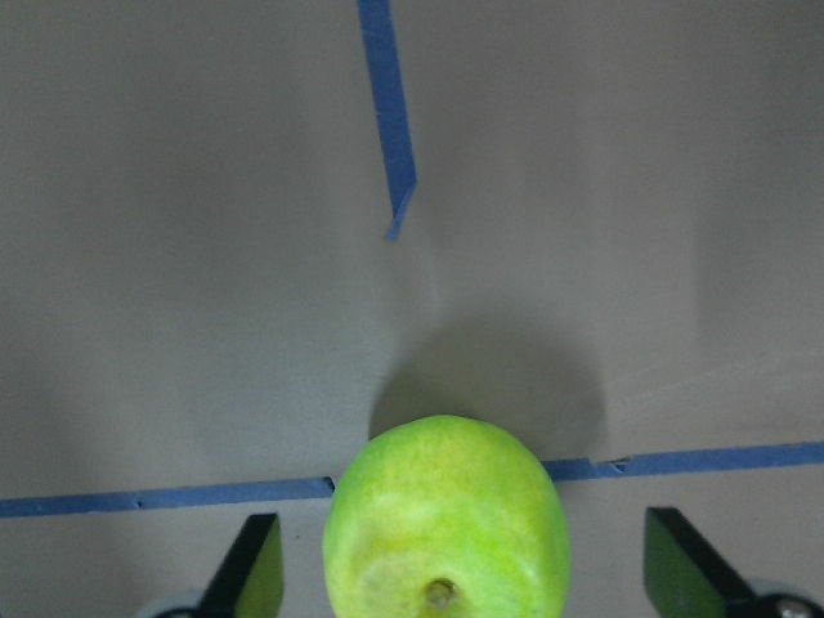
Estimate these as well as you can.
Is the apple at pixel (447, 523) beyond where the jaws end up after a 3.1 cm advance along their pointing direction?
No.
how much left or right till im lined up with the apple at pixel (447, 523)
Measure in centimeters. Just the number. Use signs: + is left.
0.2
